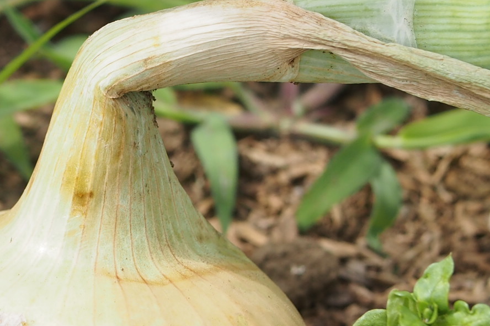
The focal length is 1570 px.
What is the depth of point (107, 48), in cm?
27.9
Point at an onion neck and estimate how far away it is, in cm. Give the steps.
Location: (124, 140)
Edges: (68, 253), (212, 3)
Size in pixels = √((212 - 68)² + (253 - 3)²) = 289 px
Physical size ≈ 5.2 cm
Depth = focal length × physical size / size in pixels = 1570 × 5.2 / 289 = 28.2 cm
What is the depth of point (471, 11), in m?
0.272
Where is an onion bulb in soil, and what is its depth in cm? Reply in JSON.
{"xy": [75, 311], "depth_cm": 27.4}
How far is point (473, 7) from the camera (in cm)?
27.2
